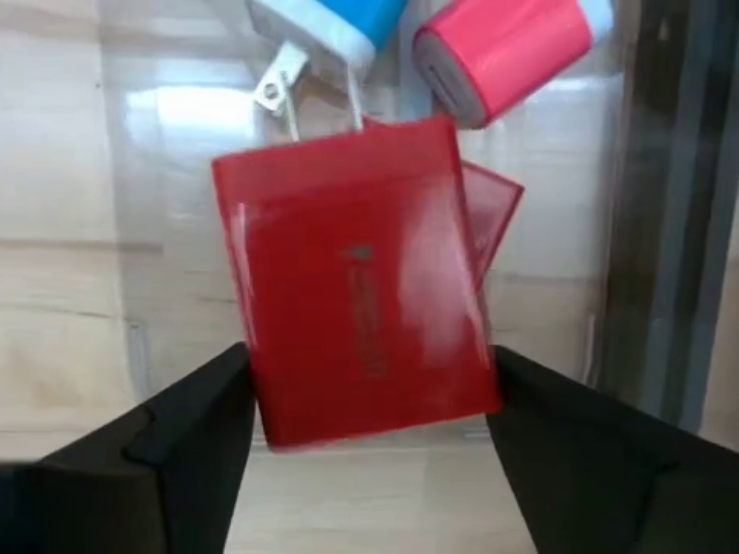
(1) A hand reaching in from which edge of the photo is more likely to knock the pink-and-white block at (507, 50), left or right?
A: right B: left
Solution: A
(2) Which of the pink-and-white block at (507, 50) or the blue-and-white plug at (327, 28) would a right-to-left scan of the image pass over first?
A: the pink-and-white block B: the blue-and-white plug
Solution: A
